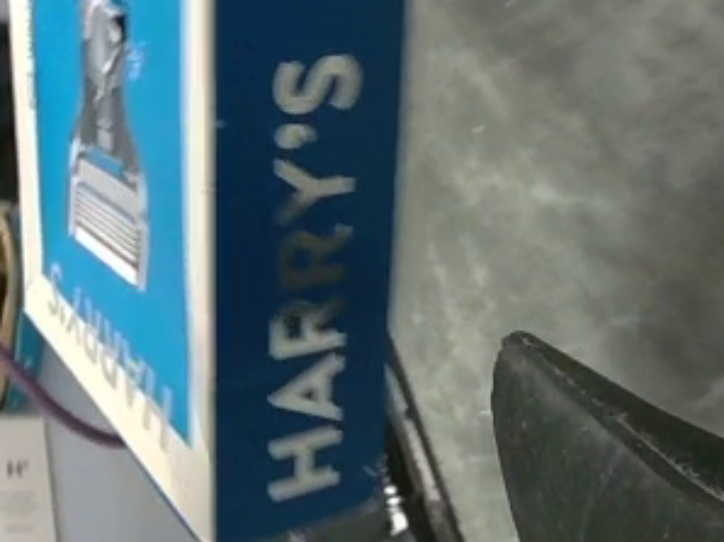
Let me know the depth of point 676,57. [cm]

Seen from the camera, point 676,57 lies at a depth of 27.4 centimeters.

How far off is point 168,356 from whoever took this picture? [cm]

The camera sees point 168,356 at a depth of 16.0 centimeters.

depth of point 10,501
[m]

Looking through the camera, point 10,501 is about 0.714 meters away.

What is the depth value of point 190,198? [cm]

The range from the camera to point 190,198 is 14.1 centimeters.

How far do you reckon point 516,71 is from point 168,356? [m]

The actual distance between point 516,71 and point 168,356 is close to 0.206 meters.

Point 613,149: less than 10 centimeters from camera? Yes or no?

No.

